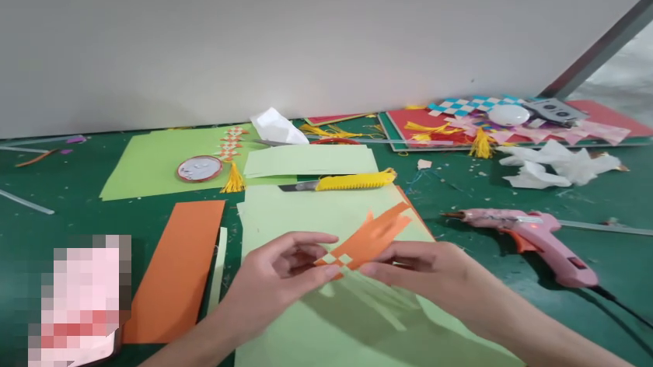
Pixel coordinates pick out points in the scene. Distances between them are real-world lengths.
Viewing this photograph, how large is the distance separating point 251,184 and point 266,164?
0.183 ft

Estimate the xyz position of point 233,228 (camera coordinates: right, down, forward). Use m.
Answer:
(-0.123, 0.079, 0.301)

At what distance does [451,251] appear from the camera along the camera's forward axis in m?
0.20

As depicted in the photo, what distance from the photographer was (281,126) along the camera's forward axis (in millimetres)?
416

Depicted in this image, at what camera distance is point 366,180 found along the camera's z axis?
14.38 inches

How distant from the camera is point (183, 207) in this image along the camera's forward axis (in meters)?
0.32

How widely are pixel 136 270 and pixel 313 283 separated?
224 mm

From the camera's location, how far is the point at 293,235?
21.6 cm

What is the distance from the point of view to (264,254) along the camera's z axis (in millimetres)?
201

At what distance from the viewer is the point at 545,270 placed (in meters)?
0.30

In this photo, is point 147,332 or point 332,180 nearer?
point 147,332

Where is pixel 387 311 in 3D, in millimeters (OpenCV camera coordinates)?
(51, 147, 214)

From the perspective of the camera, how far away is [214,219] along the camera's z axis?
0.30m

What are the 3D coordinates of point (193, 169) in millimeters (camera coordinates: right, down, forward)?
(-222, -32, 372)

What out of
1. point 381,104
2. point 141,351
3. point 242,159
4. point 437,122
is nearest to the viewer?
point 141,351

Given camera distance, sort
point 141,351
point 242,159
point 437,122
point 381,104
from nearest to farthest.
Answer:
point 141,351 → point 242,159 → point 437,122 → point 381,104

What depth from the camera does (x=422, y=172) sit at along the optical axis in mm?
404

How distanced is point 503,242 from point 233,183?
0.37m

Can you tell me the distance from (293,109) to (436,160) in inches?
12.56

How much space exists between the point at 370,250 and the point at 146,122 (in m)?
0.56

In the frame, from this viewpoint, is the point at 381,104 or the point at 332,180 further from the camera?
the point at 381,104

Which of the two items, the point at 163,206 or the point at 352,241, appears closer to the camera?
the point at 352,241

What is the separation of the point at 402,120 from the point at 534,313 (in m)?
0.42
